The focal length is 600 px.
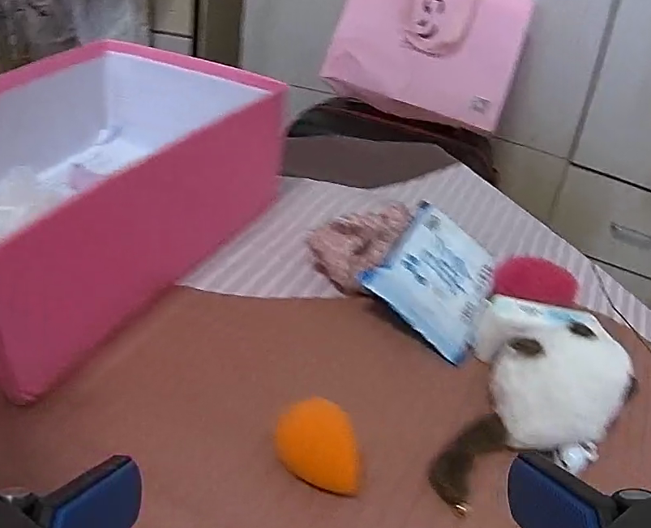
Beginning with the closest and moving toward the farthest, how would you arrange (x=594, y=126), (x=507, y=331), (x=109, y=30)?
(x=507, y=331) < (x=594, y=126) < (x=109, y=30)

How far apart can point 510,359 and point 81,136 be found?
17.26 inches

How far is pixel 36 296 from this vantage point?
29.2 cm

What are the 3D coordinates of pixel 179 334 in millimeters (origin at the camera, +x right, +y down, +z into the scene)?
(-93, 44, 380)

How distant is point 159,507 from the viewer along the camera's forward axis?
0.911 feet

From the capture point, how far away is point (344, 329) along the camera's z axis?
1.328ft

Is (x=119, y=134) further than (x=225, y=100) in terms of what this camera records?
Yes

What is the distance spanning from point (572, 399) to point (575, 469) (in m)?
0.05

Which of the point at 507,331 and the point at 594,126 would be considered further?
the point at 594,126

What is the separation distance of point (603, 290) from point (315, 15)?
0.86 m

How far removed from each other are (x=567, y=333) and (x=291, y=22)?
101.0 centimetres

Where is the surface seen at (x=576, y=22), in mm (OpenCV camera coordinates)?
(449, -447, 970)

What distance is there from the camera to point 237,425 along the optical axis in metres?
0.33

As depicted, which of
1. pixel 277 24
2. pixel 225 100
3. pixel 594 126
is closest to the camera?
pixel 225 100

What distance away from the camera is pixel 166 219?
38.0 cm

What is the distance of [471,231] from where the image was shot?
0.56 metres

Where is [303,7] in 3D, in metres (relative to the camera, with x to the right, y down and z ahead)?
(-0.043, -0.513, 1.134)

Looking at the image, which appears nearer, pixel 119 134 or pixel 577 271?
pixel 577 271

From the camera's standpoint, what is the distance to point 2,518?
78 mm

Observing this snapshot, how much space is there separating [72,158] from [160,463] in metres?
0.36

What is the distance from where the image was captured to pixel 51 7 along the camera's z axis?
4.514 ft

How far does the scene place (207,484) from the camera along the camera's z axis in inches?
11.55

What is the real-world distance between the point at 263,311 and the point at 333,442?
13.9cm
